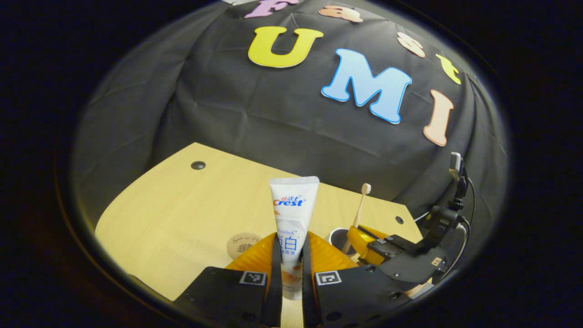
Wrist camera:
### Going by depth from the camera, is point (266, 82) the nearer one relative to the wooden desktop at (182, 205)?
no

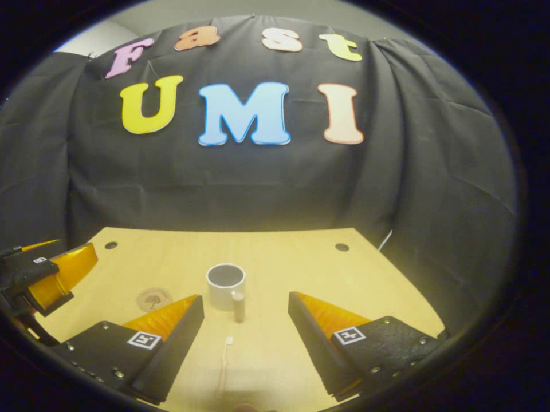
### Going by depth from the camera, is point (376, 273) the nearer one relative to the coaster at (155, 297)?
no

